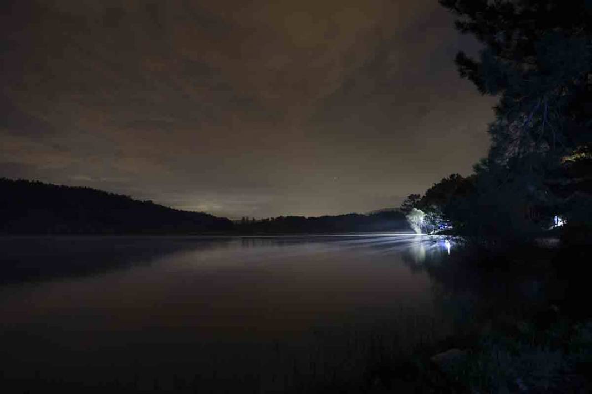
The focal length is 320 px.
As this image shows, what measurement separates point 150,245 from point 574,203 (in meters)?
76.9

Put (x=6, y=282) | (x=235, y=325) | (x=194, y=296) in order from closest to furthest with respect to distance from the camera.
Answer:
1. (x=235, y=325)
2. (x=194, y=296)
3. (x=6, y=282)

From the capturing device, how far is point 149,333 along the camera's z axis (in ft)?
42.2

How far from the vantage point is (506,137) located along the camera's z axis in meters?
8.47

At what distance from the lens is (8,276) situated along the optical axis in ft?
92.8

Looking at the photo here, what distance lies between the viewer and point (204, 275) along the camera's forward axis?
28.8 m

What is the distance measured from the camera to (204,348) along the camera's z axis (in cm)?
1095

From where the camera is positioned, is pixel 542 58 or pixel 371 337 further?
pixel 371 337

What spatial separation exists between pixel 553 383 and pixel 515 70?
726 centimetres

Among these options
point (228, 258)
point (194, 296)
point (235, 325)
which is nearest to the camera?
point (235, 325)

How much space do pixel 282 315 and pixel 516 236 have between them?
19.5 m

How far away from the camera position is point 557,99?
8.59m

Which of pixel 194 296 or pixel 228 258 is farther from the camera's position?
pixel 228 258

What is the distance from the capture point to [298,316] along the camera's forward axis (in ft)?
49.0

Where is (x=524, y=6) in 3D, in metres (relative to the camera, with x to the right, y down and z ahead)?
(7.41, -6.19, 10.54)

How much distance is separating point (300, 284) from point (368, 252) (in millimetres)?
28211

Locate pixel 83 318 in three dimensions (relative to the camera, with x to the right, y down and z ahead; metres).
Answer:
(-9.95, 5.71, 15.23)

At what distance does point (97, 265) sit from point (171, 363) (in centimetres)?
3269

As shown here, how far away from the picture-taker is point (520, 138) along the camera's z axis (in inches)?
334

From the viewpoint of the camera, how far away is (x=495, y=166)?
29.3ft

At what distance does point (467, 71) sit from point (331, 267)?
77.5ft

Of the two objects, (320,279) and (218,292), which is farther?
(320,279)

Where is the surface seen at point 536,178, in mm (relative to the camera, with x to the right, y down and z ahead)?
(6227, -481, 8406)
